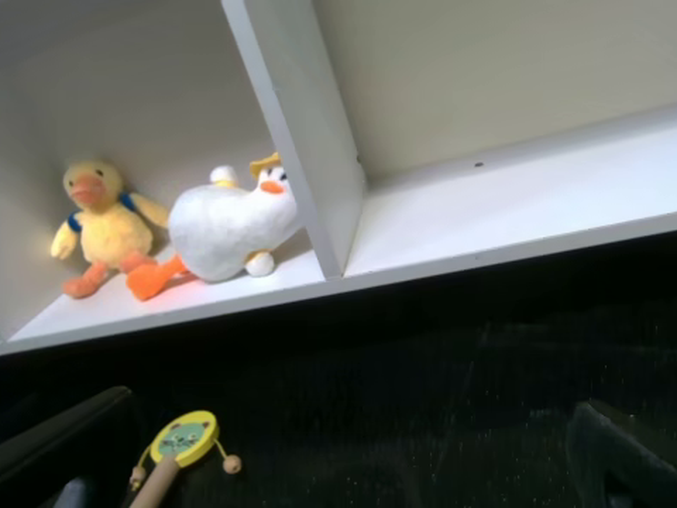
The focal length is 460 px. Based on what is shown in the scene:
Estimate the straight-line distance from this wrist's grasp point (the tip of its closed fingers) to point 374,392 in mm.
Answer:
249

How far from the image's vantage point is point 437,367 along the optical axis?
13.30 inches

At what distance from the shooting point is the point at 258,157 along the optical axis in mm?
467

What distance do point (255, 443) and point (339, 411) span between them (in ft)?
0.207

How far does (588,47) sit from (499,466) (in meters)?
0.371

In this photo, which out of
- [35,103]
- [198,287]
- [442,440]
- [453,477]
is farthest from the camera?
[35,103]

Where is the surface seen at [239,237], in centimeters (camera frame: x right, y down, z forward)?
(-7.4, -1.2, 35.1)

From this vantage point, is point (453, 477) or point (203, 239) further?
point (203, 239)

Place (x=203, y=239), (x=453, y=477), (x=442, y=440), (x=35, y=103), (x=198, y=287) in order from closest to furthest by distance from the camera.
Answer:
(x=453, y=477) < (x=442, y=440) < (x=203, y=239) < (x=198, y=287) < (x=35, y=103)

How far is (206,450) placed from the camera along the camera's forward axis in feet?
1.084

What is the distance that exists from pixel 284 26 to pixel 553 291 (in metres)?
0.287

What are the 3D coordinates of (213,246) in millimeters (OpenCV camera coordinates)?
(-94, -6, 354)

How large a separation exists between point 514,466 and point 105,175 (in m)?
0.430

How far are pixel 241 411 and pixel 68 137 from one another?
13.20 inches

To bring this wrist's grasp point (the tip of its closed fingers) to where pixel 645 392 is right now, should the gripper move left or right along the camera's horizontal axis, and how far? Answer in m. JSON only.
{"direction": "right", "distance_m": 0.177}

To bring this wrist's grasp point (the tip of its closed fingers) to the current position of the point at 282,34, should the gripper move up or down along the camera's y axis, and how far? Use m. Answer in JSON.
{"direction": "up", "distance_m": 0.176}

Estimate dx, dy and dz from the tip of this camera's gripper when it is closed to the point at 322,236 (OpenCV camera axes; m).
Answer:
(-0.016, -0.043, 0.219)

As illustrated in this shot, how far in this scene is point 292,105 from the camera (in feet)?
0.978

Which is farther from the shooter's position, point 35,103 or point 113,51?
point 35,103

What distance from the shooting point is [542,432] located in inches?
10.38

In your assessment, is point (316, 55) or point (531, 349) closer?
point (531, 349)

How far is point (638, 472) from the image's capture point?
7.4 cm

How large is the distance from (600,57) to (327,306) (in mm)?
345

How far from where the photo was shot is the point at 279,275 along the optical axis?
352 millimetres

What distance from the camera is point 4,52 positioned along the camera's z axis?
0.449 m

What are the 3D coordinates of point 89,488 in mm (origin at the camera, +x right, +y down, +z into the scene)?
(-43, 41, 81)

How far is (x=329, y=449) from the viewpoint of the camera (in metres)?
0.304
